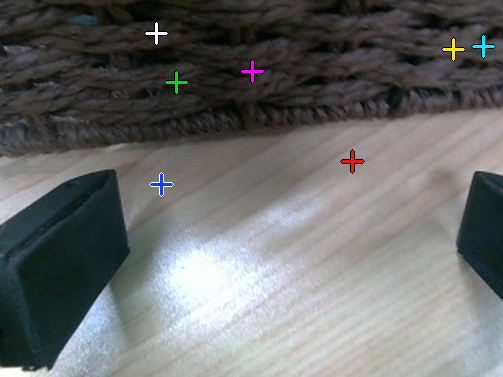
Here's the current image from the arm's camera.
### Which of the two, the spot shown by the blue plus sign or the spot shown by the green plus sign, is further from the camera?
the spot shown by the blue plus sign

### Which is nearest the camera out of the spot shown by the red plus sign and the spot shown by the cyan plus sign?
the spot shown by the cyan plus sign

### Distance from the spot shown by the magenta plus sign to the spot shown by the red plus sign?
1.7 inches

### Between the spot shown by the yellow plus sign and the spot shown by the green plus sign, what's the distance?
2.7 inches

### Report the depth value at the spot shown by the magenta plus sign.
3.2 inches

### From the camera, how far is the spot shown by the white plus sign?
2.8 inches

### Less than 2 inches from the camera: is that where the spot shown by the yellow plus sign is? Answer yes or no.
no

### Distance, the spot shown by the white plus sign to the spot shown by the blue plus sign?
1.8 inches

